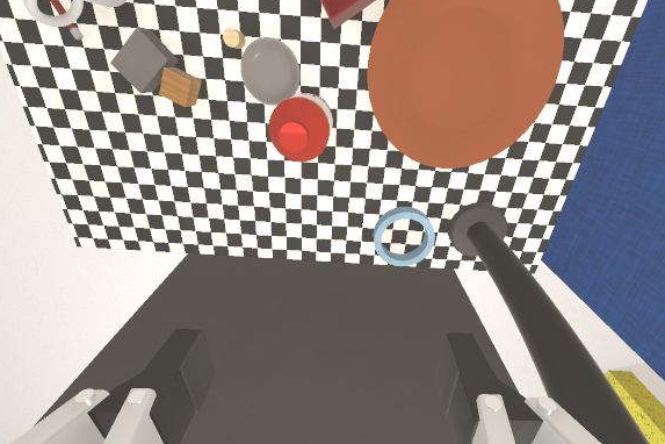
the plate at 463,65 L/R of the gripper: right
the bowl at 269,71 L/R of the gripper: left
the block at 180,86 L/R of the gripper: left
